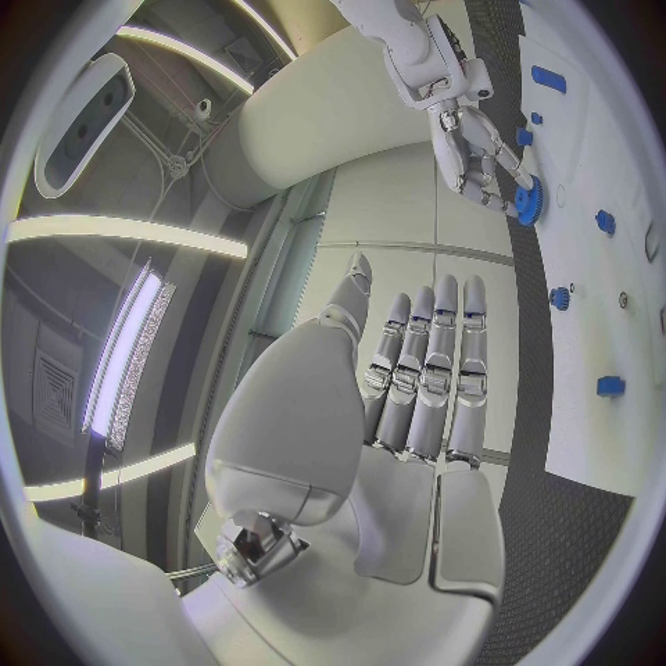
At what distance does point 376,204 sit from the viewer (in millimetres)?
1264

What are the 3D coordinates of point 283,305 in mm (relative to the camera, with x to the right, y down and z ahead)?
(-526, -247, 1834)

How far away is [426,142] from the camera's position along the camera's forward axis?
47.30 inches

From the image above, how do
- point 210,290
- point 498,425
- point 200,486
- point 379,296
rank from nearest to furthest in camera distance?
point 498,425
point 379,296
point 200,486
point 210,290

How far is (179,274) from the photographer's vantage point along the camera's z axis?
1.572m

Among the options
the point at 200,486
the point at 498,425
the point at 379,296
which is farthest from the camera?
the point at 200,486

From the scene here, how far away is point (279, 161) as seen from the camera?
1.310 metres

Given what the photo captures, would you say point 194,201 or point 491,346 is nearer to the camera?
point 491,346

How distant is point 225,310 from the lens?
1.697 metres

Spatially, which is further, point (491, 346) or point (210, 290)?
point (210, 290)

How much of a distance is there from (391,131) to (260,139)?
3.475 ft

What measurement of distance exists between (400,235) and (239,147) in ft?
5.042

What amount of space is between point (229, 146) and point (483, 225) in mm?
2119

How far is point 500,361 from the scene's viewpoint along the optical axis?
0.747 m

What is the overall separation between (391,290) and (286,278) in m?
1.230

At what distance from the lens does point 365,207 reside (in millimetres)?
1303

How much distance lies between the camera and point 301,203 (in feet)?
6.964

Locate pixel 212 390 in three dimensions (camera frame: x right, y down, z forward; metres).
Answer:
(-1.243, 0.436, 1.630)

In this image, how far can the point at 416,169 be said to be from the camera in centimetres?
118.3

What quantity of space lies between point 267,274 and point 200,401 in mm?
1289

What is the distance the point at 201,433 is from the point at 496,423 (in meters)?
2.362

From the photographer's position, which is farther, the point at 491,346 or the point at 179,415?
the point at 179,415

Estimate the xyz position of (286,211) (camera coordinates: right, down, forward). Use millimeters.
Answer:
(-581, -1174, 1975)
